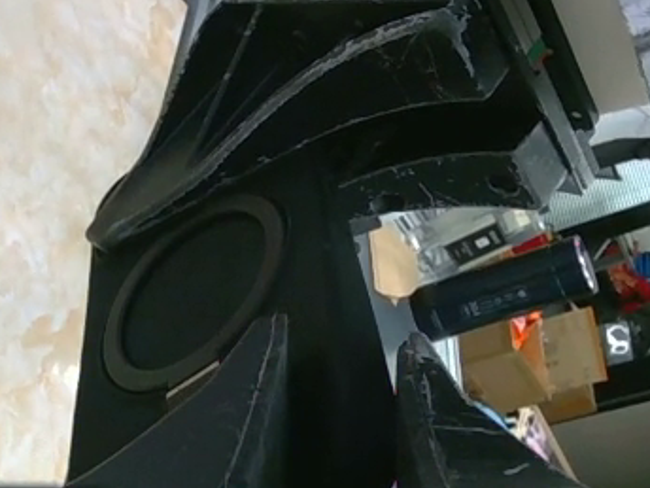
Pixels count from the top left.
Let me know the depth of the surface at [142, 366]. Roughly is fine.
19 cm
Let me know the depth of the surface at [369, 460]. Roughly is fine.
14 cm
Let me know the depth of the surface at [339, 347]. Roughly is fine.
16 cm
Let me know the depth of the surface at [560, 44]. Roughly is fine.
18 cm
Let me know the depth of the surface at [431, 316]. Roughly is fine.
97 cm
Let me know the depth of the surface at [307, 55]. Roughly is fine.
22 cm
